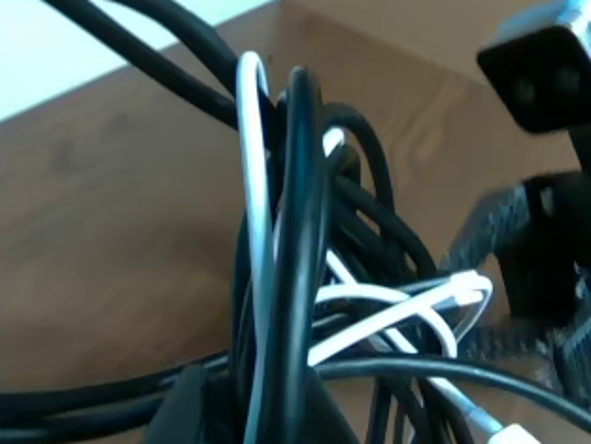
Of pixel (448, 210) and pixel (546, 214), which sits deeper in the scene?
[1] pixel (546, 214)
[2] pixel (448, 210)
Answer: [2] pixel (448, 210)
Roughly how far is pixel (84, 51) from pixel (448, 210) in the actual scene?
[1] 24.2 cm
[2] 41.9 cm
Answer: [2] 41.9 cm
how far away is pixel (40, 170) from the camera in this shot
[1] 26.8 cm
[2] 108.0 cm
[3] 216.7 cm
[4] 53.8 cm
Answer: [4] 53.8 cm
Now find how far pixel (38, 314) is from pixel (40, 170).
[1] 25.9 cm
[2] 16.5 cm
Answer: [2] 16.5 cm
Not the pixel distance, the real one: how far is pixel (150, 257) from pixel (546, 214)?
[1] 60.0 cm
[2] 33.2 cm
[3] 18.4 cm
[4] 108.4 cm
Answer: [2] 33.2 cm
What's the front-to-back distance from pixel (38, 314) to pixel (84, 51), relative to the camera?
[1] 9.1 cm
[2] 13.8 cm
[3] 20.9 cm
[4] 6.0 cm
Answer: [3] 20.9 cm
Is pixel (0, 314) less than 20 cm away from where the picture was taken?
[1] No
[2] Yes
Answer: [1] No
